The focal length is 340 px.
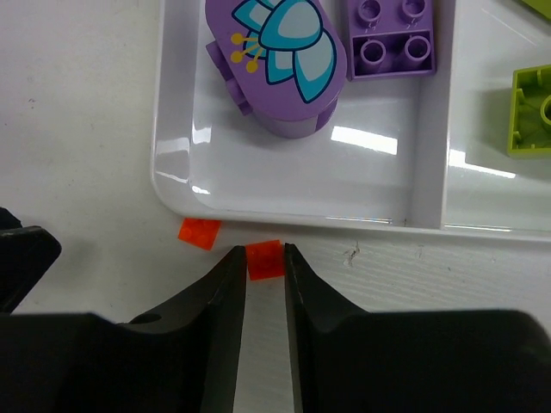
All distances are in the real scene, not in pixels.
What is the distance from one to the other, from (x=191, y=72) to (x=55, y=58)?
7.1 cm

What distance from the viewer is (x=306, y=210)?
152 millimetres

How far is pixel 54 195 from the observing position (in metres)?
0.162

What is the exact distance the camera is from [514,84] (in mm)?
126

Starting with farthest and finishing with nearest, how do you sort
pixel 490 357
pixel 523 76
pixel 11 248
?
pixel 523 76 → pixel 11 248 → pixel 490 357

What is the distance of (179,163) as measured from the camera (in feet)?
0.472

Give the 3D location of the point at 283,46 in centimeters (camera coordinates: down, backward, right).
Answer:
(-5.7, -11.8, 0.2)

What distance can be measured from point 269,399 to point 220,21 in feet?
0.521

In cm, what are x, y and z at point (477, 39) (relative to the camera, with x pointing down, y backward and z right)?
(-7.3, -14.4, 8.6)

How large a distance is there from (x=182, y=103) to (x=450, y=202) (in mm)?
122

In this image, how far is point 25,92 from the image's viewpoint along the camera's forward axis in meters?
0.162

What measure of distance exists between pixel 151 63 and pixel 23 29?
66 mm

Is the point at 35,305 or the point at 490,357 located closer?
the point at 490,357

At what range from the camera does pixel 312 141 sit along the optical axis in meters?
0.151

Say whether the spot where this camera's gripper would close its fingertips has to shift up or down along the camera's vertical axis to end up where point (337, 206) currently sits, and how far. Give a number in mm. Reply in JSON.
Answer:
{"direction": "up", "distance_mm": 20}

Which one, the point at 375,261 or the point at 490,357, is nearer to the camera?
the point at 490,357

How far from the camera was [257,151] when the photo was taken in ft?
0.501

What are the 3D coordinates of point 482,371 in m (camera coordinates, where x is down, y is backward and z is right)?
(0.015, -0.030, 0.018)

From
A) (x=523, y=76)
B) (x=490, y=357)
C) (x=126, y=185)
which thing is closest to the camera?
(x=490, y=357)

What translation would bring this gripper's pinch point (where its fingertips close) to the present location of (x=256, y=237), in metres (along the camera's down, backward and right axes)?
(-0.006, -0.005, -0.004)

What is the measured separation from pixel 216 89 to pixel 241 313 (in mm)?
99

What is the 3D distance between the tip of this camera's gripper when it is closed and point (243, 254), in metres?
0.010

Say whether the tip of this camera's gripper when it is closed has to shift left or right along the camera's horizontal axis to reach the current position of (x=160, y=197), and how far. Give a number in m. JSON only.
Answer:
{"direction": "left", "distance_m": 0.036}

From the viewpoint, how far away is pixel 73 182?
6.33 inches

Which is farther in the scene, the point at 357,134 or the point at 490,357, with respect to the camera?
the point at 357,134

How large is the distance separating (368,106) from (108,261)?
13.9 centimetres

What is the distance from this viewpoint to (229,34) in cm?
12.0
